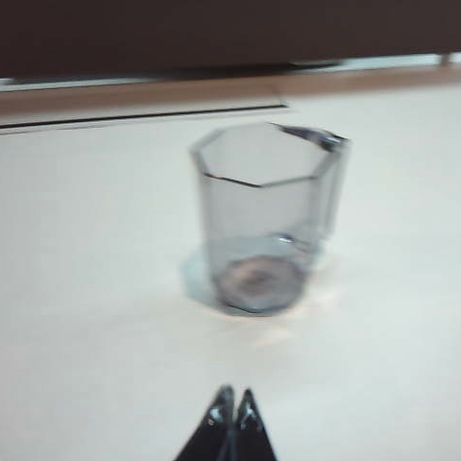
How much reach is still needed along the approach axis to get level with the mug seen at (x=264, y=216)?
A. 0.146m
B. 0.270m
A
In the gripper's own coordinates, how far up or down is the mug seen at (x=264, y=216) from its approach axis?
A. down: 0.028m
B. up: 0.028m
A
